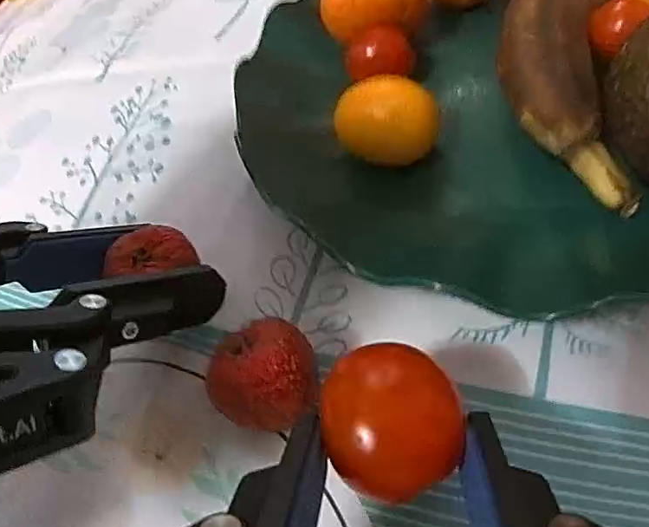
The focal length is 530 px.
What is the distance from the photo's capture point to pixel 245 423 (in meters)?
0.142

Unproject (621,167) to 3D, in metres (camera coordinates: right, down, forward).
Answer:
(0.095, -0.032, 0.150)

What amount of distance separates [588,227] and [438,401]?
84 mm

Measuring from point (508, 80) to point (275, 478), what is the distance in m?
0.142

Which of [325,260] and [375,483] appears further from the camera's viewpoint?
[325,260]

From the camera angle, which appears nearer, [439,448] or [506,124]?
[439,448]

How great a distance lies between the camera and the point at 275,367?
0.137 metres

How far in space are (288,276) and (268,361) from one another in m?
0.050

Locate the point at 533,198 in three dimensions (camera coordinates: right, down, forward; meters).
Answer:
(0.069, -0.022, 0.166)

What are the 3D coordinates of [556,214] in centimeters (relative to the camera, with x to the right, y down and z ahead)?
(7.5, -1.7, 16.0)

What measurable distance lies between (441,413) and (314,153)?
0.113m

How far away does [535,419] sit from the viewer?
0.134 m

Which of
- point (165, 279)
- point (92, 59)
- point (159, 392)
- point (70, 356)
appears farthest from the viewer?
point (92, 59)

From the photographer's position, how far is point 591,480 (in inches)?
4.75

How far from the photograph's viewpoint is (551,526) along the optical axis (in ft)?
0.236

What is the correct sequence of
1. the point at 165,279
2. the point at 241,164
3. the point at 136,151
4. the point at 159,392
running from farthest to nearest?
the point at 136,151, the point at 241,164, the point at 159,392, the point at 165,279

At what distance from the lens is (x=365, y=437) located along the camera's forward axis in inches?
4.16

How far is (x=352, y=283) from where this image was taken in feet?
0.572

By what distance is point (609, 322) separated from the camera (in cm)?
14.2

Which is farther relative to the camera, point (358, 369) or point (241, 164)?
point (241, 164)

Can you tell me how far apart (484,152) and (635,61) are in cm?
6.6

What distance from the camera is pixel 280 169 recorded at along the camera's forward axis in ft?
0.590

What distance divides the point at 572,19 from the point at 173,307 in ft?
0.546
